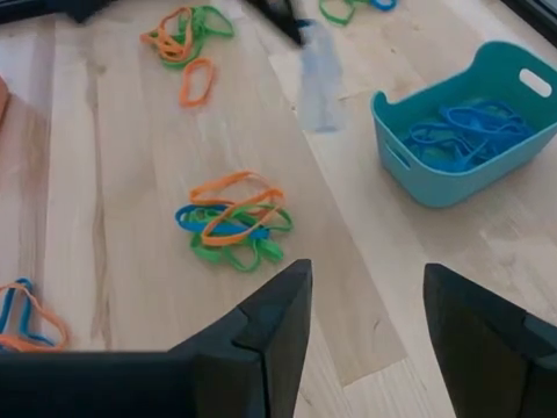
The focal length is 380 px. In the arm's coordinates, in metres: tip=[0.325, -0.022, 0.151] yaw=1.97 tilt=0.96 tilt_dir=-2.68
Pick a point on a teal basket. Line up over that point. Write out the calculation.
Teal basket: pixel (487, 81)
Going straight down, the gripper lands at: (376, 379)
Gap right in the picture ≈ 0.119 m
Gap up in the picture ≈ 0.251 m
Picture right, in the arm's axes = (cos(yaw), sin(yaw)) = (cos(1.97), sin(1.97)) = (-0.389, 0.921)
Picture up, in the arm's axes = (-sin(yaw), cos(yaw)) = (-0.921, -0.389)
Move = gap right × picture right + gap up × picture up = 0.119 × (-0.389, 0.921) + 0.251 × (-0.921, -0.389) = (-0.277, 0.012) m
Target = tip + move = (0.325, -0.022) + (-0.277, 0.012) = (0.048, -0.010) m
Length of the move = √((-0.277)² + 0.012²) = 0.277 m
Lined up already (within 0.02 m)? 0.277 ≥ 0.02, so no
